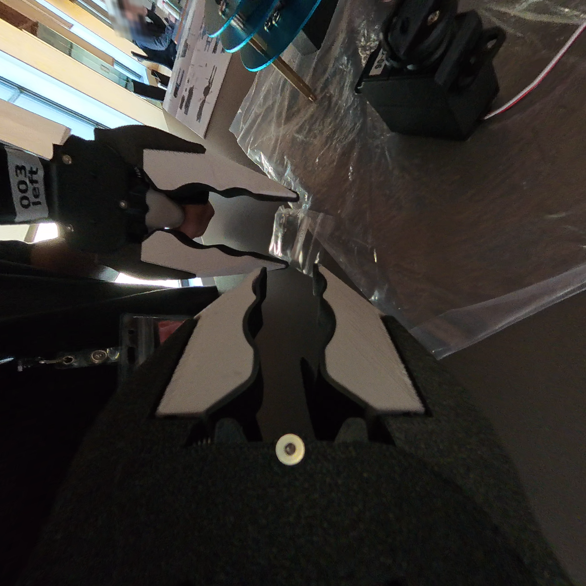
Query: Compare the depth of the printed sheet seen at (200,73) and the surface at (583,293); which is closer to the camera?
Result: surface at (583,293)
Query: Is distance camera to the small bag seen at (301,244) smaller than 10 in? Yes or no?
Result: Yes.
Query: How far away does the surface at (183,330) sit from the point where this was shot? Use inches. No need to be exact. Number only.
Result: 3
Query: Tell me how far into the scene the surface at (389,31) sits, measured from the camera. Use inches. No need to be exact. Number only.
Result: 3
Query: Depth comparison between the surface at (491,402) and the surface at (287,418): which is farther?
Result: surface at (287,418)
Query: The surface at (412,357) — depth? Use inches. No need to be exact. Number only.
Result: 3
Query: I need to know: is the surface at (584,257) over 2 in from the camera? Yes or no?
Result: Yes.
